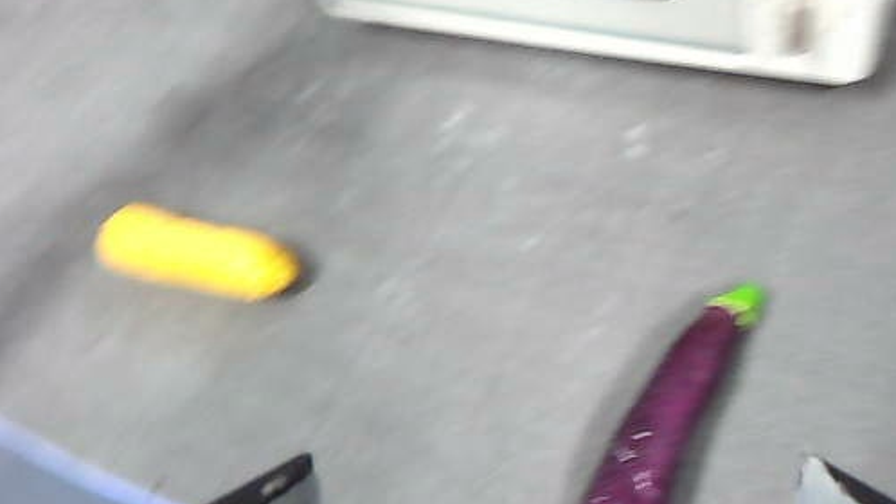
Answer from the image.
- What gripper opening do I need for the yellow corn cob at x=146, y=243?
- 1.6in
- For this image, determine the depth of the yellow corn cob at x=146, y=243.
- 19.2in
